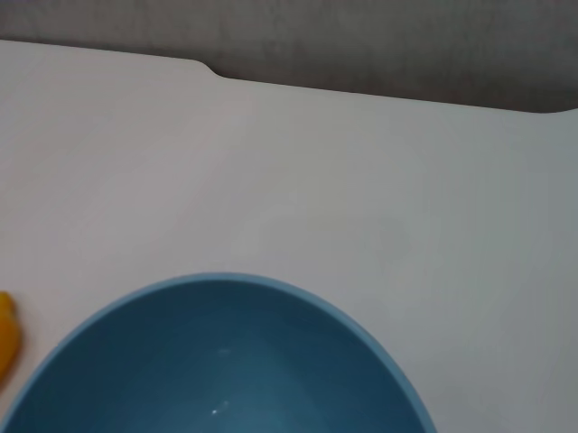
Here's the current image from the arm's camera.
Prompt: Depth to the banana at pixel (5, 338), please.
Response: 0.364 meters

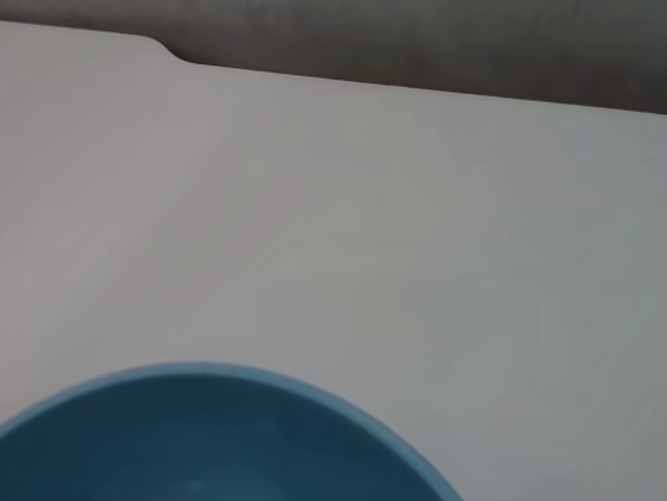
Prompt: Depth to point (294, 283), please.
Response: 0.415 meters

